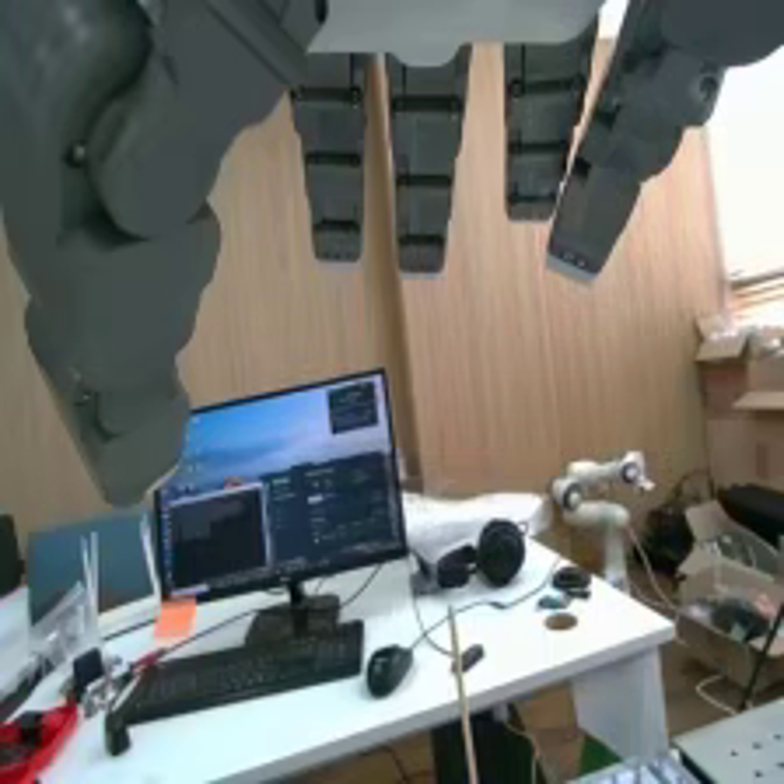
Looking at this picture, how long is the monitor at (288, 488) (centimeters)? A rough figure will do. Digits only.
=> 53
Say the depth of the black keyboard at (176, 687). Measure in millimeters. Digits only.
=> 880
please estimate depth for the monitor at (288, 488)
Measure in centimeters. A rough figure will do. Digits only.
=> 107
